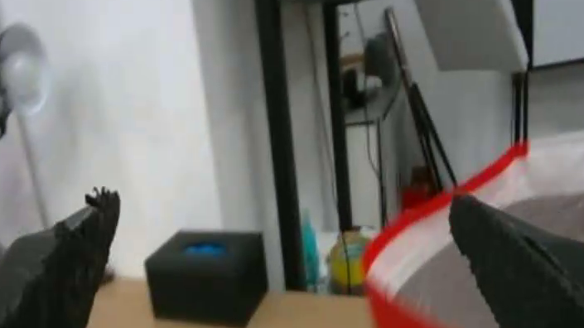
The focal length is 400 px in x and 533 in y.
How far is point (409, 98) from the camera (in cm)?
241.9
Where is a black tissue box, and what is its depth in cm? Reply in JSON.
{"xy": [207, 275], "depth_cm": 70.0}
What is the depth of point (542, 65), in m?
2.12
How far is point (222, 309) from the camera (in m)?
0.71
